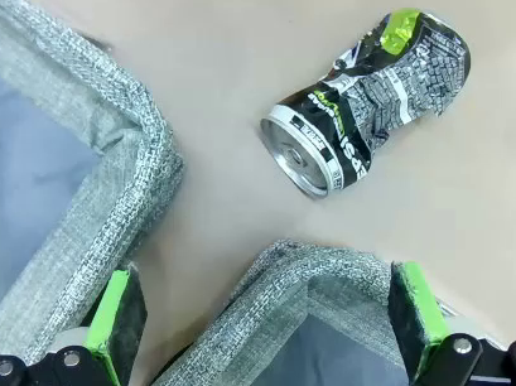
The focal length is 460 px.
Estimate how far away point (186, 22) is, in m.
0.27
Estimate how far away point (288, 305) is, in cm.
23.9
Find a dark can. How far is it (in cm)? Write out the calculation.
Position in the image: (406, 70)
Endpoints: (337, 60), (392, 129)
Size in the image = sqrt((392 - 337)**2 + (129 - 60)**2) = 88 px
Real size ~ 5.2 cm
Distance = focal length * real size / size in the image = 460 * 5.2 / 88 = 27.2 cm
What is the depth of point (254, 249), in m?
0.26
